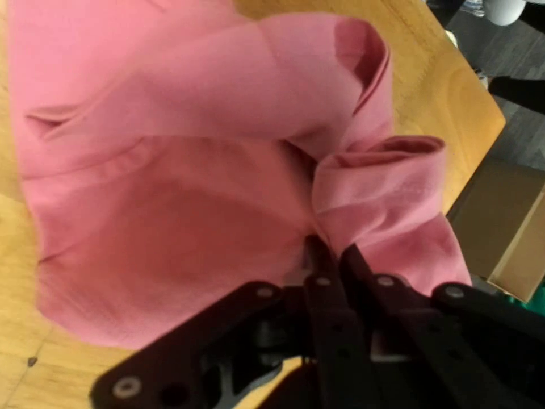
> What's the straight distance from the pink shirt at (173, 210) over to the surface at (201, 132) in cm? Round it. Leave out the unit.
4
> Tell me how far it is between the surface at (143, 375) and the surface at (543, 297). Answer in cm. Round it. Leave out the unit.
221
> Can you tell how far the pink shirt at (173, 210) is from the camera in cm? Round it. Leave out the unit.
19
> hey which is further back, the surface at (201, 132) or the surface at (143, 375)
surface at (201, 132)
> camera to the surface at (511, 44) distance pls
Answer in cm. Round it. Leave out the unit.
154
